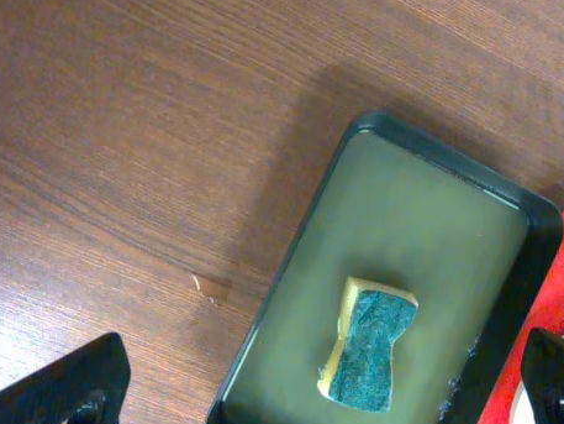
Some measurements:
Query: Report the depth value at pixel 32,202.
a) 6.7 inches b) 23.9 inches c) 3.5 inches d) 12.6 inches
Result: d)
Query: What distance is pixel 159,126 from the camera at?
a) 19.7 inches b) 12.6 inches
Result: b)
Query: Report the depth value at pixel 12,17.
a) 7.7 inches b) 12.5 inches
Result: b)
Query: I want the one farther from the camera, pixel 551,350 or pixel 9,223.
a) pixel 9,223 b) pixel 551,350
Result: a)
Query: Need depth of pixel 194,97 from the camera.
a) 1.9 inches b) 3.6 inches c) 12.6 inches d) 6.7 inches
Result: c)
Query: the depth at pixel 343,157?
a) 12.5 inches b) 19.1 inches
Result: a)
